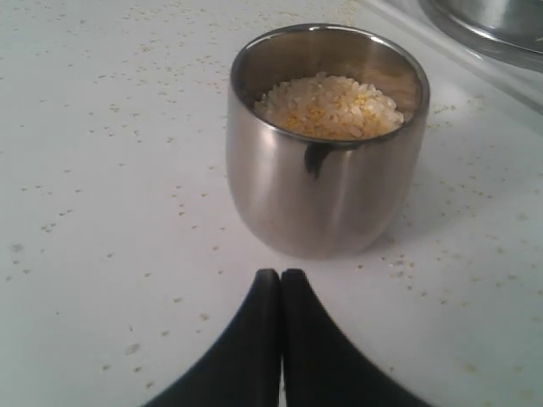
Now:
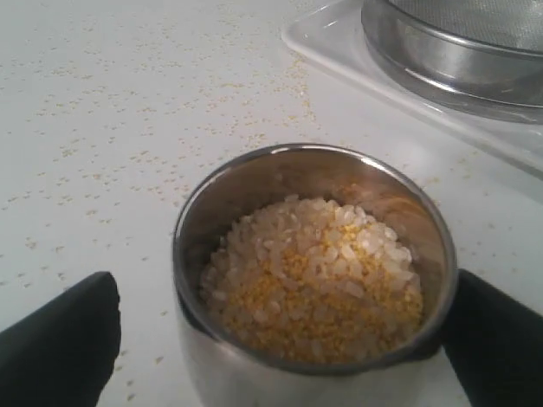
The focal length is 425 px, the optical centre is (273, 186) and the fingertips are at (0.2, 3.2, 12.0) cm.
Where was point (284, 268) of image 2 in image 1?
[306, 115]
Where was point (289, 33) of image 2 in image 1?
out of view
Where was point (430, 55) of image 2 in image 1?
[470, 1]
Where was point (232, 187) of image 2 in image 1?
[278, 55]
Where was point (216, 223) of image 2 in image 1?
[261, 85]
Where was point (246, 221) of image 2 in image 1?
[284, 85]
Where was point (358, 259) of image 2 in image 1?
[362, 115]
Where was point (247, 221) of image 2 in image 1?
[284, 85]
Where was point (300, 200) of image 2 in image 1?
[327, 76]
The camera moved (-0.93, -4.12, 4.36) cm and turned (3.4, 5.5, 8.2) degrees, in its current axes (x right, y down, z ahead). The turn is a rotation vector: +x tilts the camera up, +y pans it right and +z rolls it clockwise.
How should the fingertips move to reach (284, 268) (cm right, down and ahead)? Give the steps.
In image 1: (306, 115)
Lens distortion: small
Corrected for the turn = (306, 115) rotated by (-3.4, -5.5, -8.2) degrees = (257, 140)
Parallax in y = 140 - 268 = -128 px
Pixels from centre = 140 - 186 = -46 px
Depth = (focal length * move down - pixels from centre * move ahead) / parallax = (425 * (-4.12) - (-46) * 4.36) / (-128) = (-1751 - (-200.56)) / (-128) = -1550.44 / (-128) = 12.1 cm
Right of the camera = (x - centre x) * depth / focal length = (284 - 273) * 12.1 / 425 = 0.3 cm
Down from the camera = (y - centre y) * depth / focal length = (268 - 186) * 12.1 / 425 = 2.3 cm
Offset = (right, down, depth) - fingertips = (0.3, 2.3, 12.1) - (0.2, 3.2, 12.0) = (0.1, -0.9, 0.1) cm
Would the fingertips close on that exact spot? yes
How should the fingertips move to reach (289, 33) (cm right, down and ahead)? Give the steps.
In image 1: out of view, so can't triangulate
Depth: about 31.6 cm
Right of the camera = (x - centre x) * depth / focal length = (289 - 273) * 31.6 / 425 = 1.2 cm
Down from the camera = (y - centre y) * depth / focal length = (33 - 186) * 31.6 / 425 = -11.4 cm
Offset = (right, down, depth) - fingertips = (1.2, -11.4, 31.6) - (0.2, 3.2, 12.0) = (1.0, -14.6, 19.6) cm
Would the fingertips close on that exact spot? no
